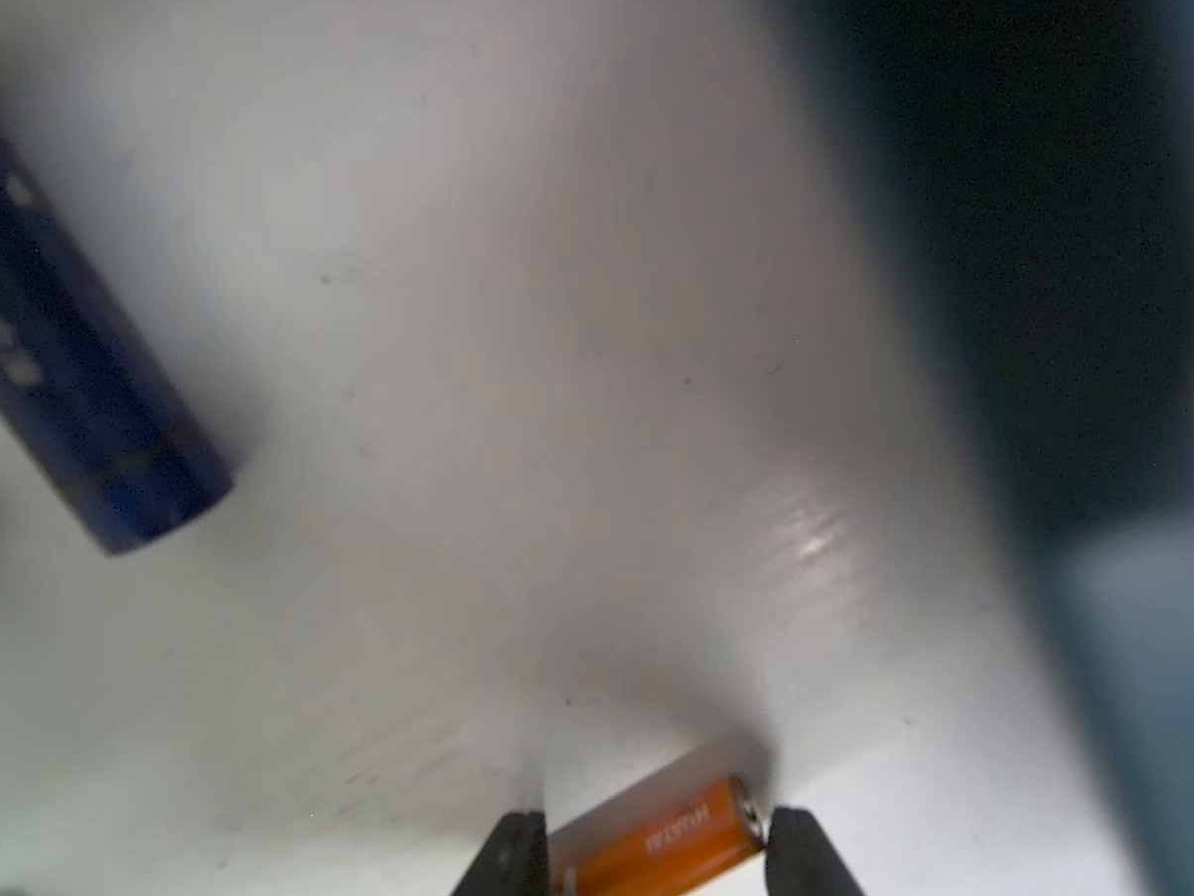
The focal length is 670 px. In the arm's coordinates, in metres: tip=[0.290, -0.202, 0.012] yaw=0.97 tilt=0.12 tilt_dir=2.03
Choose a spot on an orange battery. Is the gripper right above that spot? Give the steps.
Orange battery: at (647, 859)
Spot straight below the gripper: (666, 839)
Offset right in the image: about -0.003 m
Offset up in the image: about -0.002 m
Image right, in the arm's axes = (cos(yaw), sin(yaw)) = (cos(0.97), sin(0.97)) = (0.565, 0.825)
Image up, in the arm's axes = (-sin(yaw), cos(yaw)) = (-0.825, 0.565)
Move = offset right * image right + offset up * image up = -0.003 * (0.565, 0.825) + (-0.002) * (-0.825, 0.565) = (0.000, -0.004) m
Goal = tip + move = (0.290, -0.202) + (0.000, -0.004) = (0.290, -0.206) m
Distance to move = sqrt(0.000^2 + (-0.004)^2) = 0.004 m
Lined up (within 0.02 m)? 0.004 < 0.02, so yes
